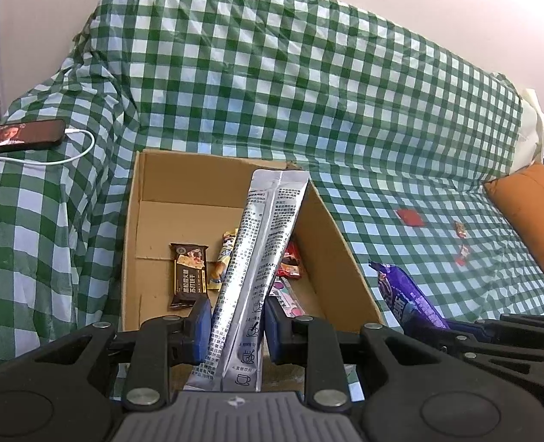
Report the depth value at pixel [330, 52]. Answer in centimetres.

71.3 cm

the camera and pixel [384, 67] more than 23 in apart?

Yes

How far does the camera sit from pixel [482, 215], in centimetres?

91.6 cm

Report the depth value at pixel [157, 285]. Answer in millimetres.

407 mm

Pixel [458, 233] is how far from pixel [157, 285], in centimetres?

79.4 cm

